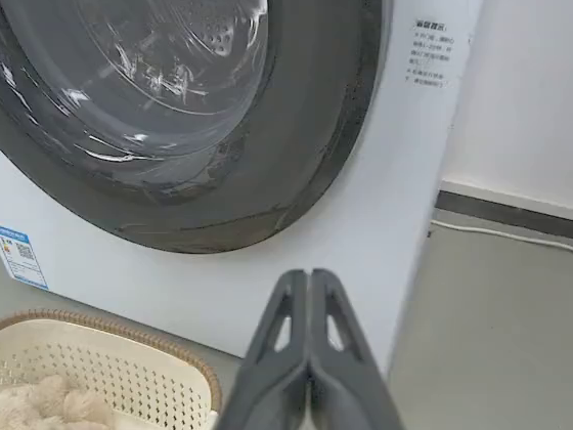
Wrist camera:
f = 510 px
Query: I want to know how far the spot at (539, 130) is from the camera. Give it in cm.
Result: About 89.7 cm.
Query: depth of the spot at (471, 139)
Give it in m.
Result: About 0.955 m.
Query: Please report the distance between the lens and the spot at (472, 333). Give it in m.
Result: About 0.783 m.
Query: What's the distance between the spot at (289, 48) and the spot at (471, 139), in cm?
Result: About 65.9 cm.
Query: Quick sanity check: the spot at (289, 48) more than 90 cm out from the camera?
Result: No.
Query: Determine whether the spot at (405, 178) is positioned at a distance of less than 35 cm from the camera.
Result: No.
